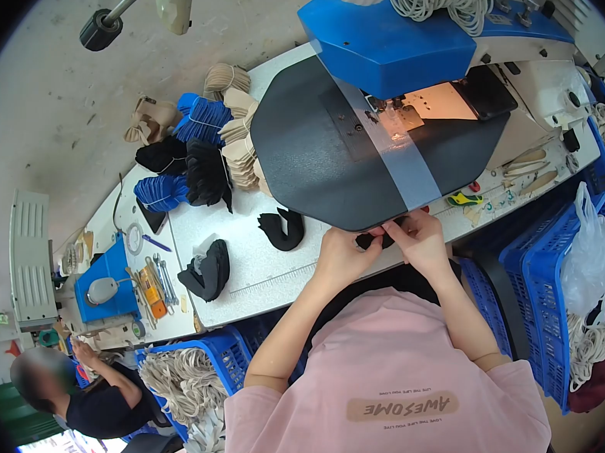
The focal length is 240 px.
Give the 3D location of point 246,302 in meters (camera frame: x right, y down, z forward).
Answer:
(-0.113, 0.153, 0.450)

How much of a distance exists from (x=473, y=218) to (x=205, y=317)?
0.59 m

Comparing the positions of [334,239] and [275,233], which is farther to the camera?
[275,233]

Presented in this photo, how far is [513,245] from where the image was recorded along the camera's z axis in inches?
19.84

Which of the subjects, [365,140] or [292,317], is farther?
[292,317]

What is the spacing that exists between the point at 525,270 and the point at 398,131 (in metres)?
0.53

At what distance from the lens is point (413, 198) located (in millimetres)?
210

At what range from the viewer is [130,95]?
0.40 m

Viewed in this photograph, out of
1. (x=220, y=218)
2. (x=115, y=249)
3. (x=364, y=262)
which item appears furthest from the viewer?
(x=115, y=249)

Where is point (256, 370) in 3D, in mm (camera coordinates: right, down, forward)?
(-77, 234, 328)

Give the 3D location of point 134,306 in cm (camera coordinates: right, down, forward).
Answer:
(-52.2, 23.7, 56.3)

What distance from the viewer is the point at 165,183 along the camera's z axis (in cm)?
43.7

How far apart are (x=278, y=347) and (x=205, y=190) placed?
28.7 cm

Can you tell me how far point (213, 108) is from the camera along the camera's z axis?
0.42 meters

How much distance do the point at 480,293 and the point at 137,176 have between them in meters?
1.43

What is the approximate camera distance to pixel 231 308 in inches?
18.12

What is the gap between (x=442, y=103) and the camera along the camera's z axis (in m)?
0.20

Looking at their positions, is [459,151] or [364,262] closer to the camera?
[459,151]

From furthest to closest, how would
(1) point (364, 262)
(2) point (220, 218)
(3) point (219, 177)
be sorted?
(2) point (220, 218) > (3) point (219, 177) > (1) point (364, 262)

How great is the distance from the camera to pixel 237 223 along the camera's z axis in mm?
467

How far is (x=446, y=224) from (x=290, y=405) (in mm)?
373

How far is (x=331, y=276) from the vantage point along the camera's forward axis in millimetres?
305

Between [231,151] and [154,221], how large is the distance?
1.143 feet
